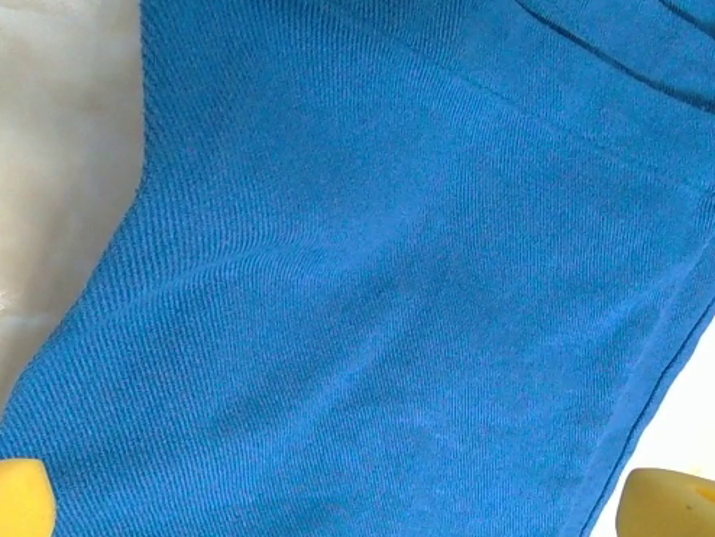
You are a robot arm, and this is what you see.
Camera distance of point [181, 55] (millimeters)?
Approx. 141 mm.
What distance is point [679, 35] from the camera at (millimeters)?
Approx. 212 mm.
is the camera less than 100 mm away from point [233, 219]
No.
